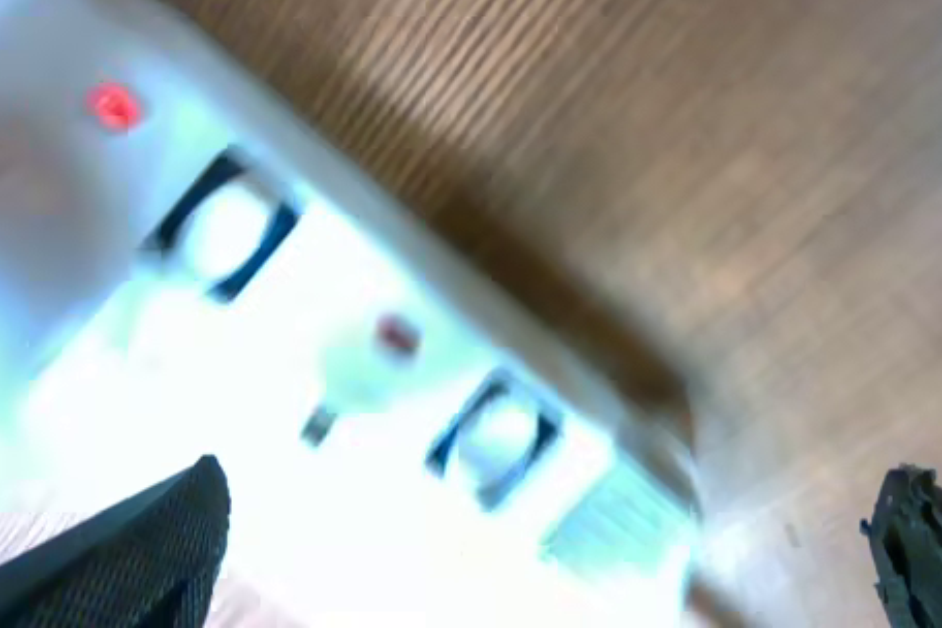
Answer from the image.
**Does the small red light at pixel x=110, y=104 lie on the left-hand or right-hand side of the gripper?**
left

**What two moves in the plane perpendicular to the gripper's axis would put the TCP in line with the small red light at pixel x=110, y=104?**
6.5 centimetres left / 5.0 centimetres up

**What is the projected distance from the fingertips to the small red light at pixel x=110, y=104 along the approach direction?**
2.6 centimetres

